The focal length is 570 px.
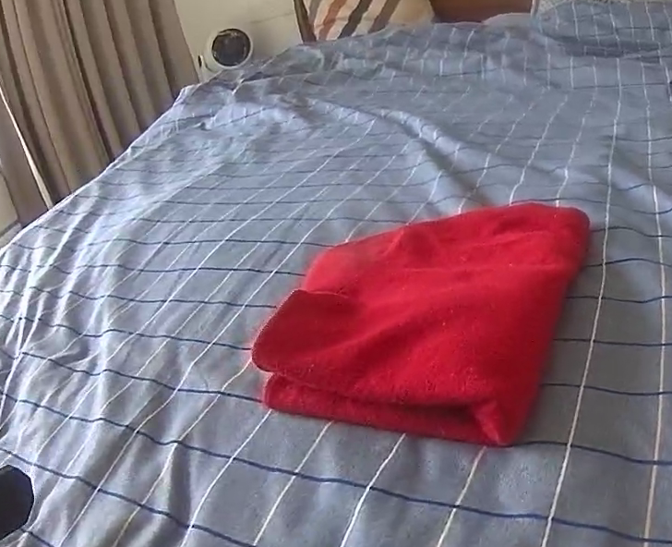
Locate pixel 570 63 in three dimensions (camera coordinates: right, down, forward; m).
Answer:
(0.451, -0.465, 1.073)

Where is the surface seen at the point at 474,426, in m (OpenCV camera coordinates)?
(0.076, 0.084, 0.299)

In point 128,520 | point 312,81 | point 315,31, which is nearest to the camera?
point 128,520

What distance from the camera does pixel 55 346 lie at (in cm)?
53.9

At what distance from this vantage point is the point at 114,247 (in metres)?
0.685

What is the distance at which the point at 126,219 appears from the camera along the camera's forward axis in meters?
0.762

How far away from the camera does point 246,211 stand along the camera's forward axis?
68.3cm

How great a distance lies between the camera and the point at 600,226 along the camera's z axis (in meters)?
0.466

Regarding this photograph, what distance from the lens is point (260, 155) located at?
899 millimetres

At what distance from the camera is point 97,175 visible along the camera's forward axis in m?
2.097

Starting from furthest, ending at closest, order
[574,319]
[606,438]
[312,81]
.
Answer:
[312,81]
[574,319]
[606,438]

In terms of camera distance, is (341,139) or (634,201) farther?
(341,139)

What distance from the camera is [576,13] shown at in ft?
4.229

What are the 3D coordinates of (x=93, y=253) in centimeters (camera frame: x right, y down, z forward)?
(-31.9, -4.1, 70.0)

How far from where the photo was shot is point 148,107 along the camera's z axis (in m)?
2.320

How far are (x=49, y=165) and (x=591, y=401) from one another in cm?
209.1

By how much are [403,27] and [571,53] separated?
0.477 m

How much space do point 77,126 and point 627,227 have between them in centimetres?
206.8

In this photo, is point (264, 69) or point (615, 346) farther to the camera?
point (264, 69)

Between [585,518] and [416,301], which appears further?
[416,301]

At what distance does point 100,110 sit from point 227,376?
2.056 meters

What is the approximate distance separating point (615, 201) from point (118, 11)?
2260 millimetres

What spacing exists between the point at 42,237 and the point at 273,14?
5.256ft
